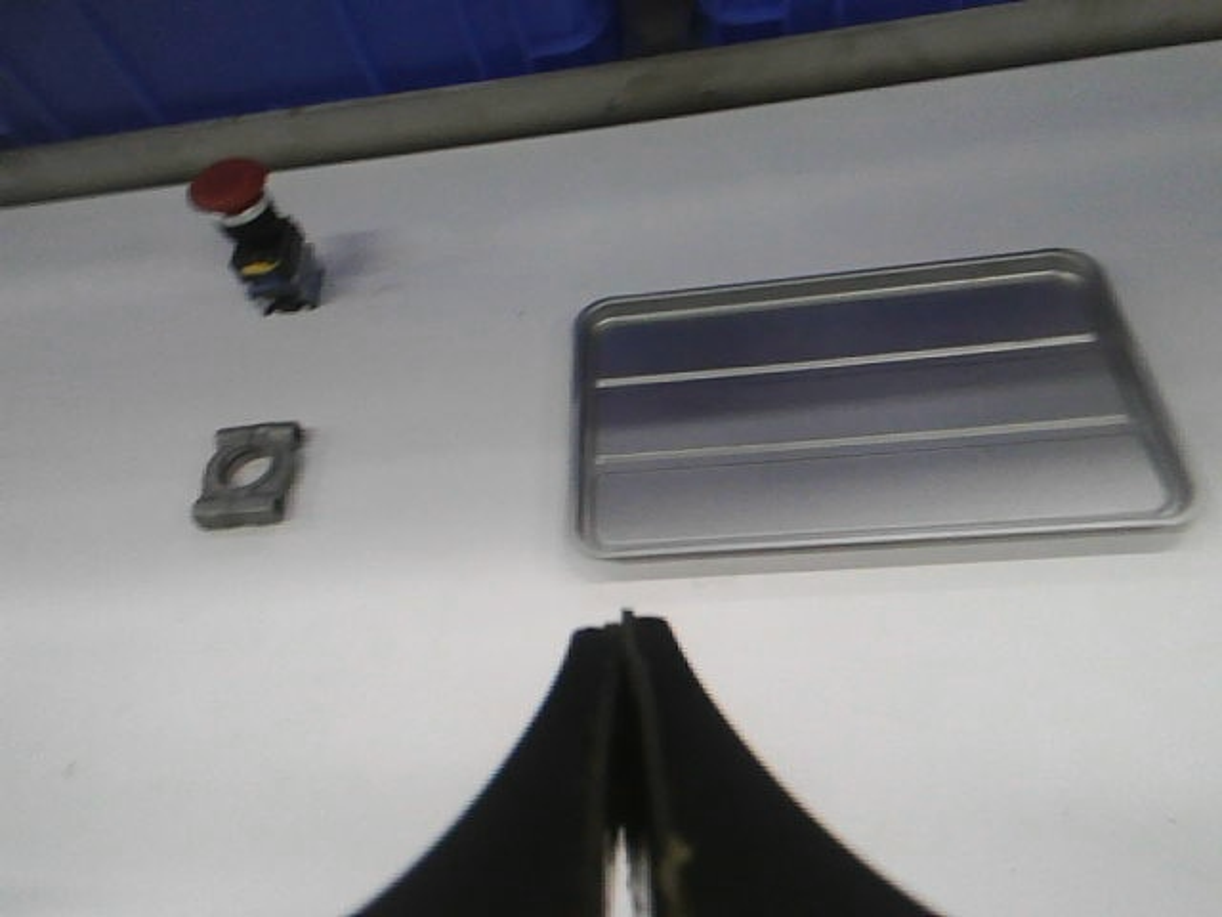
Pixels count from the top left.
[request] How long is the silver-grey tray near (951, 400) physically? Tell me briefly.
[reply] Around 9.2 in long.
